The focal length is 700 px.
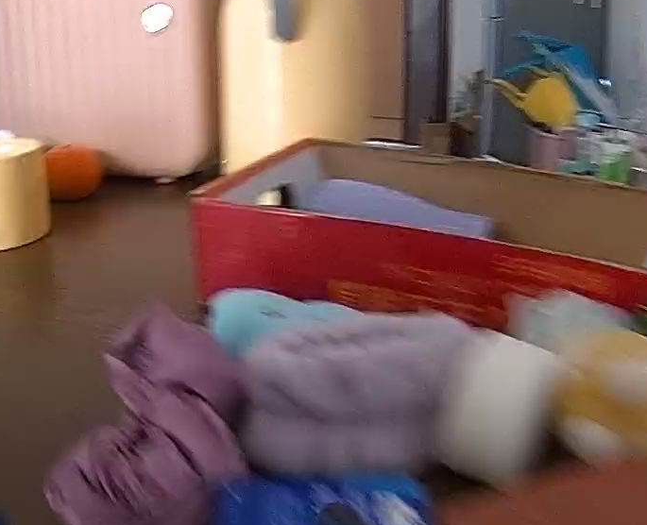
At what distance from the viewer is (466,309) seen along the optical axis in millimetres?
376

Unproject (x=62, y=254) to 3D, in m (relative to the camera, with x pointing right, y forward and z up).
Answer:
(-0.197, 0.509, 0.008)

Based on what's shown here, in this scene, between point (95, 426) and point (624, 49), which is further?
point (624, 49)

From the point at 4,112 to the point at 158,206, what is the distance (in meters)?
0.225

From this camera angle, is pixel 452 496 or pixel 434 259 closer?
pixel 452 496

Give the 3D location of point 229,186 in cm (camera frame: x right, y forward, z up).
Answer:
(-5.8, 43.7, 4.8)

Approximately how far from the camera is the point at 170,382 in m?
0.261

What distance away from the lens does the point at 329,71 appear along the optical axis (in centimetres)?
59.9

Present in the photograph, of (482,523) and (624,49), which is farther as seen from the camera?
(624,49)

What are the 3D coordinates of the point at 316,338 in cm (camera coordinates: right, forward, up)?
(-0.3, 28.0, -3.0)

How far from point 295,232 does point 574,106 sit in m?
2.399

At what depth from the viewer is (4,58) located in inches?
26.32

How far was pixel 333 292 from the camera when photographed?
0.394m

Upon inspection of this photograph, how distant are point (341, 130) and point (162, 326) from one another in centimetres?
38.2

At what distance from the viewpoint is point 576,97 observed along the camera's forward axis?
8.176ft

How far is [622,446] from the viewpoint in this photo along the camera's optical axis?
0.255 meters

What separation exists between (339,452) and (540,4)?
118.62 inches

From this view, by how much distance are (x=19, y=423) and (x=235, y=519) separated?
0.139 m

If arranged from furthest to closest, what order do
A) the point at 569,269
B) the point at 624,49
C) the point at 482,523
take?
the point at 624,49 → the point at 569,269 → the point at 482,523

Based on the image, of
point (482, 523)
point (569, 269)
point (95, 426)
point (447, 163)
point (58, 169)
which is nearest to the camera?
point (482, 523)

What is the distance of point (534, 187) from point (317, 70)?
0.206m

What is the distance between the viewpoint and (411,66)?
465.6cm

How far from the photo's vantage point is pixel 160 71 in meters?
0.655
